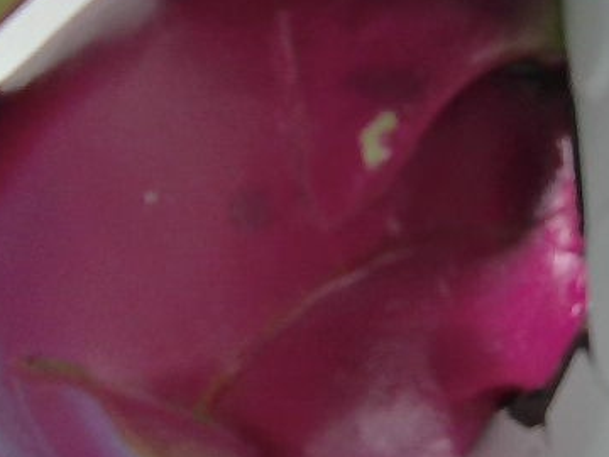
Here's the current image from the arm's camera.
From this vantage point, how far off is the fruit at pixel 273,246? Use a full sentence.
The fruit at pixel 273,246 sits 9.2 centimeters from the camera.
Quick sanity check: pixel 188,263 more than 20 centimeters out from the camera?
No
How far is pixel 171,444 from where the picture was taken? Use a full sentence.
Measured from the camera, pixel 171,444 is 9.9 centimeters away.
